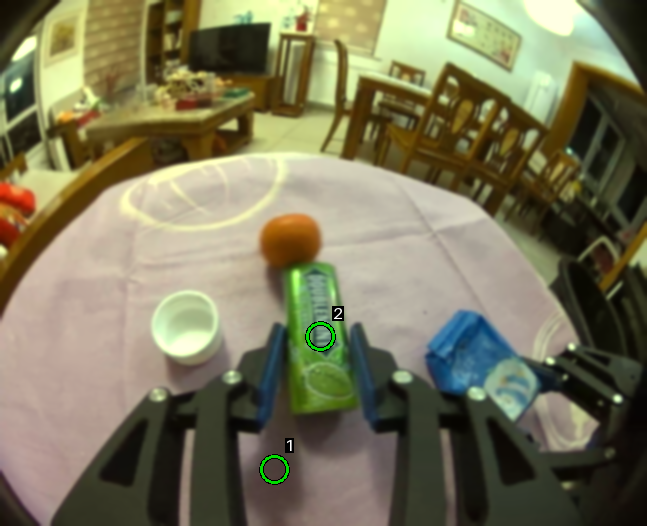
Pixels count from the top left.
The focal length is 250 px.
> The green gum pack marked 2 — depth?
107 mm from the camera.
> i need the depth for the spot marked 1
Depth: 84 mm.
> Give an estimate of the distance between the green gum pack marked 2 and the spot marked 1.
Somewhere around 67 mm.
